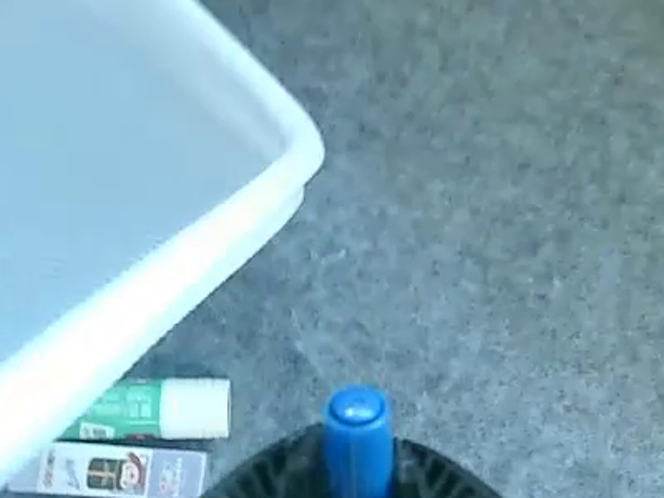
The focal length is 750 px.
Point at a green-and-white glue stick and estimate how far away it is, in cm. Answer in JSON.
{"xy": [136, 409], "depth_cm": 24.6}
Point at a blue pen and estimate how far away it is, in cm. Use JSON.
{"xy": [357, 442], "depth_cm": 11.4}
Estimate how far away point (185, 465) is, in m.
0.251
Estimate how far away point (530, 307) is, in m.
0.295
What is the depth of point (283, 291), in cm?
27.8
